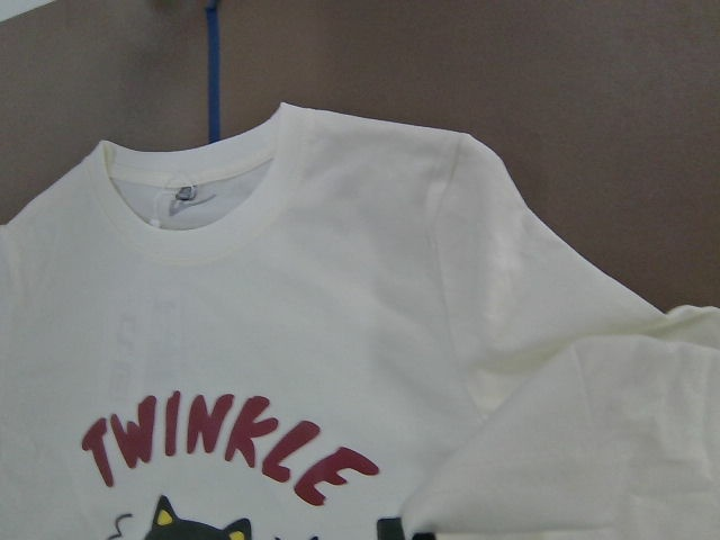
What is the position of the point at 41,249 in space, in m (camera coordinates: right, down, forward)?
(-0.273, -0.016, 0.442)

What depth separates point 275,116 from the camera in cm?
37.0

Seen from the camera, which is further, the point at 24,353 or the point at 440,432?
the point at 24,353

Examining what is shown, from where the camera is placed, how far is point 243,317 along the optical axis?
14.23 inches

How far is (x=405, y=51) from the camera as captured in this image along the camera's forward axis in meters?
0.338

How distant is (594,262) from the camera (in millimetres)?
282

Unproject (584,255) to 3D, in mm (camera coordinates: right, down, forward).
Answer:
(122, -7, 285)

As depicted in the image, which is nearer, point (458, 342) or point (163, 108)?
point (458, 342)

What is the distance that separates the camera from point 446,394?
0.304 metres

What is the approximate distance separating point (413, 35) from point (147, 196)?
0.232 m

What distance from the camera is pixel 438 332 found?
0.310 meters

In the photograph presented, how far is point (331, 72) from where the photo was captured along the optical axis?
0.357 meters

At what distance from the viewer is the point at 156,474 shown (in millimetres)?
369

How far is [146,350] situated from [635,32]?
0.380m

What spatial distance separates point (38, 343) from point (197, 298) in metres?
0.163

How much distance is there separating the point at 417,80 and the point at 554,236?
0.132 m

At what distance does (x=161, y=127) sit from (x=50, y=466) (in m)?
0.281

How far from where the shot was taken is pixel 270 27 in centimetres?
38.0

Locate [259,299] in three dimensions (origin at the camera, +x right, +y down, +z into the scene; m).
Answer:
(-0.070, 0.022, 0.358)

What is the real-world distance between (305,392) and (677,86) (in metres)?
0.278

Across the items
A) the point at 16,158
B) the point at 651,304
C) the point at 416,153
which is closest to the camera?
the point at 651,304

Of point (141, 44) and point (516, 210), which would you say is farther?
point (141, 44)

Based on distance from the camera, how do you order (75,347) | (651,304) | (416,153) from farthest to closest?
(75,347) > (416,153) > (651,304)
